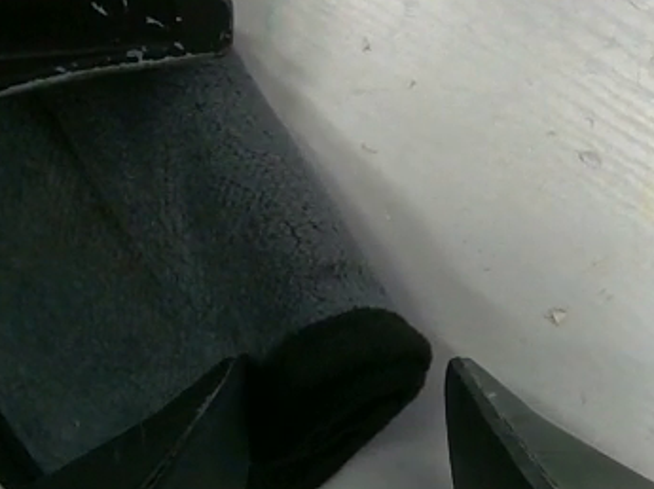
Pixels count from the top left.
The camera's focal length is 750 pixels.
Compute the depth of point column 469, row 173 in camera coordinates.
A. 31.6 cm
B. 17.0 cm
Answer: B
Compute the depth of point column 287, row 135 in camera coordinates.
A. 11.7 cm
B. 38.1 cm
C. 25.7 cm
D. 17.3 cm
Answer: D
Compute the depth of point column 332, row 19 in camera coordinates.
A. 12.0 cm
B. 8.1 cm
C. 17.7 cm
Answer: C
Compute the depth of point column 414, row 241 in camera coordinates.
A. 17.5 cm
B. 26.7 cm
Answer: A
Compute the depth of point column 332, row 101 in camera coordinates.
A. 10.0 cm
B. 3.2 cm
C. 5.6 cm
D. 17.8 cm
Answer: D
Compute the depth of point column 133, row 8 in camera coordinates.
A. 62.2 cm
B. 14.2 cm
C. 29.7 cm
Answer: B
